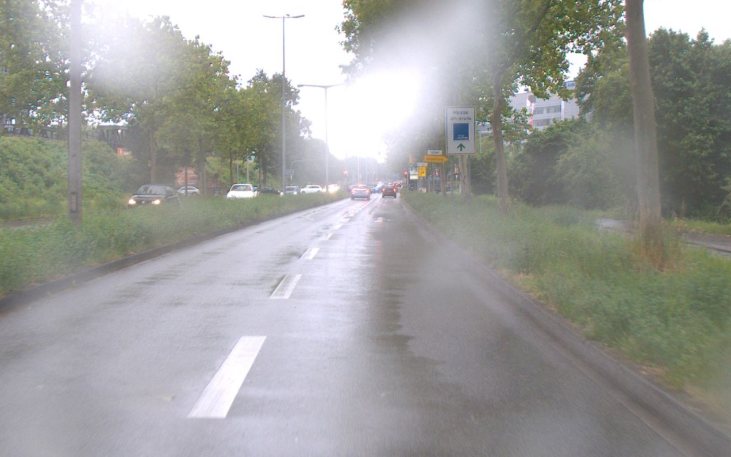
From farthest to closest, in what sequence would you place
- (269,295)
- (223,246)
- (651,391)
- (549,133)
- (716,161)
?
(549,133) → (716,161) → (223,246) → (269,295) → (651,391)

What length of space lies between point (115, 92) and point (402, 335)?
39524 millimetres

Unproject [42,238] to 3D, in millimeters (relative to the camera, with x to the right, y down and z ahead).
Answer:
(-4673, 132, 13325)

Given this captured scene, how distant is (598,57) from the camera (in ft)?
94.6

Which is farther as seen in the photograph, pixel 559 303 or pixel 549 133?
pixel 549 133

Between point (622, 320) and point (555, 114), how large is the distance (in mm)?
51676

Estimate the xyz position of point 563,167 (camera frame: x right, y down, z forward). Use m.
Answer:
(10.84, -3.19, 51.01)

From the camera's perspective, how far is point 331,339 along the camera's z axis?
864cm

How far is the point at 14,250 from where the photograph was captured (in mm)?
11137

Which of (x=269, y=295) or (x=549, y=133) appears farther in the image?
(x=549, y=133)

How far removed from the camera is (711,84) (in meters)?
32.0

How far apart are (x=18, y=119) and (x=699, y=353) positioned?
42293 mm

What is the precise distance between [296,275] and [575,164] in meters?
37.2

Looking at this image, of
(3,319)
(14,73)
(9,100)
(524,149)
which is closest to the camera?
(3,319)

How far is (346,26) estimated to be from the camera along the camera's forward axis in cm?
3942

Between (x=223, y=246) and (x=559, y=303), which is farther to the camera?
(x=223, y=246)

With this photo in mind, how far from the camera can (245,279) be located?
46.1ft

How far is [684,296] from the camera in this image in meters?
8.83

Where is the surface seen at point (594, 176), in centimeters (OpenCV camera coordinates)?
(1111, -240, 4524)

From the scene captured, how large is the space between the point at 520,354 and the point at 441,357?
76 cm

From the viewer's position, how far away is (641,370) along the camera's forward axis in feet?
23.1

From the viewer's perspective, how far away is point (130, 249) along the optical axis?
653 inches

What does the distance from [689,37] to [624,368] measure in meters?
29.6
